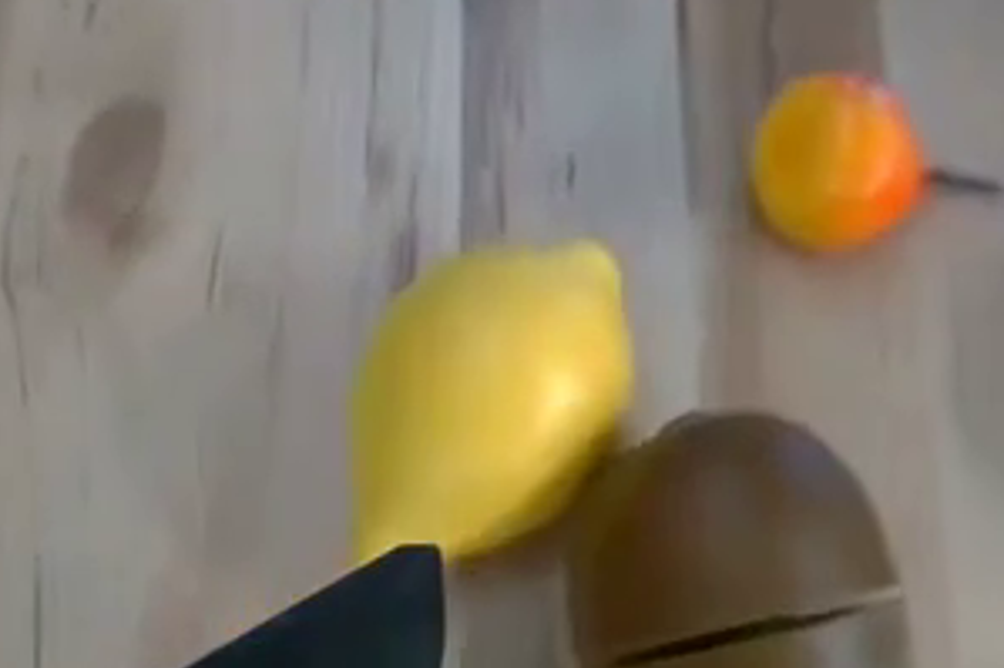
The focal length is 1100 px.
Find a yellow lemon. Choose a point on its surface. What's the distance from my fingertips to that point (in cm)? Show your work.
Where the fingertips would meet: at (770, 582), depth ≈ 10.9 cm
Yellow lemon: at (485, 394), depth ≈ 16.2 cm
Ahead = object depth - fingertip depth = 16.2 - 10.9 = 5.3 cm
Right of the fingertips ≈ -3.7 cm
Down from the fingertips ≈ -1.9 cm
Total distance = √(ahead² + right² + down²) = √(5.3² + (-3.7)² + (-1.9)²) = 6.7 cm
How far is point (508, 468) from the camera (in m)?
0.164
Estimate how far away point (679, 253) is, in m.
0.214
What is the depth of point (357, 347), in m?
0.204
